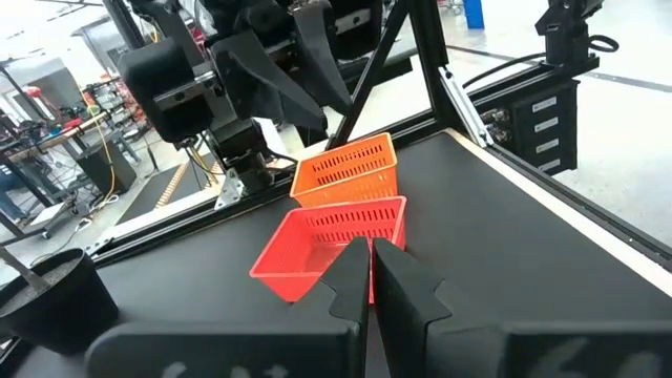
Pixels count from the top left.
Find a red basket. Give the pixel, then the depth in metres.
Answer: [319, 247], 0.446 m
Give me the depth of the spot at [547, 193].
Answer: About 0.385 m from the camera.
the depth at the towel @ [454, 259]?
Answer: No towel in view, so I can't say.
